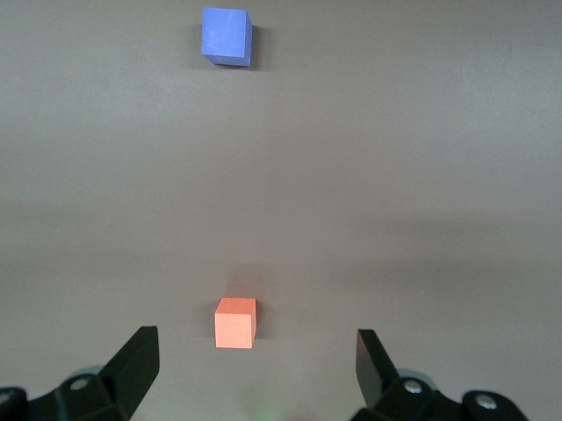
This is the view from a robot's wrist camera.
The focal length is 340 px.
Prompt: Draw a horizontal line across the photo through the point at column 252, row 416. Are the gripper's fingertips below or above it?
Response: In the photo, the gripper's fingertips are above the point at column 252, row 416.

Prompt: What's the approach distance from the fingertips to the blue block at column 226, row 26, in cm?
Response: 33.1 cm along the approach axis.

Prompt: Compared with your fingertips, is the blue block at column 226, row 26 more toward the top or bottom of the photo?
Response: The blue block at column 226, row 26 is nearer the top of the photo than the fingertips.

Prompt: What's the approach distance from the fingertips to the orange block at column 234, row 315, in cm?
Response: 38.0 cm along the approach axis.

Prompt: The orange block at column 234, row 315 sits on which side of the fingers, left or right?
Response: Left!

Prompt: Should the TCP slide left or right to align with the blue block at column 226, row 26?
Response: Confirmed: left.

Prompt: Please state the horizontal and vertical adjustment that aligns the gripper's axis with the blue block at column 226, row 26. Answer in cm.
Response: In the gripper's frame, pointing the fingers straight at the blue block at column 226, row 26 calls for a shift of 6.3 cm left and 27.6 cm up.

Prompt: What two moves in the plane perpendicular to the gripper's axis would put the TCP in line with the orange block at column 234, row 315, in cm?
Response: The gripper should go 6.5 cm left and 15.6 cm down.

